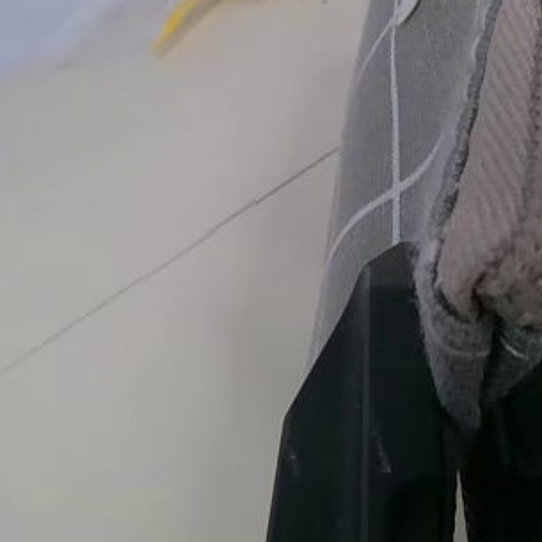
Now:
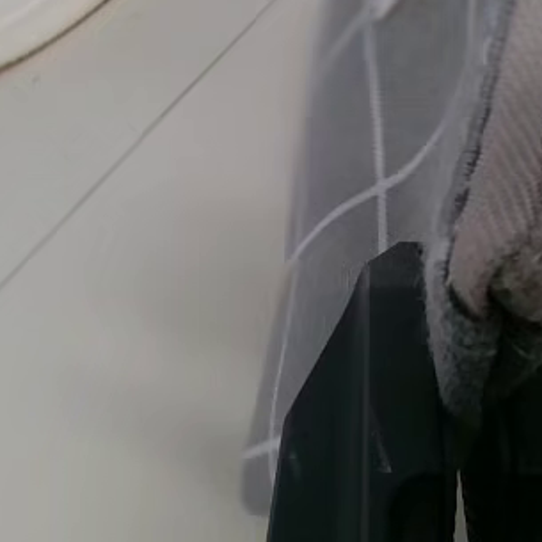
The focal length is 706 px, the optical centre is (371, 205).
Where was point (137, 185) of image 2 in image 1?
hidden
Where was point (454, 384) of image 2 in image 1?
on the gripper
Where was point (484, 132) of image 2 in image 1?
moved
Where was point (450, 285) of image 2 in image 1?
on the gripper
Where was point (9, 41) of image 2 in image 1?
out of view
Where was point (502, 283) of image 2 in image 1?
on the gripper
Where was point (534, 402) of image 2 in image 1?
on the gripper
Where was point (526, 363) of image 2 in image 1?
on the gripper
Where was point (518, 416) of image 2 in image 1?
on the gripper
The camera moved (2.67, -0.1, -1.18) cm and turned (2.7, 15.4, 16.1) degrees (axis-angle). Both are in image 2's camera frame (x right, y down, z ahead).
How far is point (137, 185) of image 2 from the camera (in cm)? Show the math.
Match in image 1: hidden, so can't triangulate
Depth by eye ≈ 24.9 cm
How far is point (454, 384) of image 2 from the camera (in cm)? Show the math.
Match in image 1: it moves with the camera, so can't triangulate
Depth by eye ≈ 6.5 cm
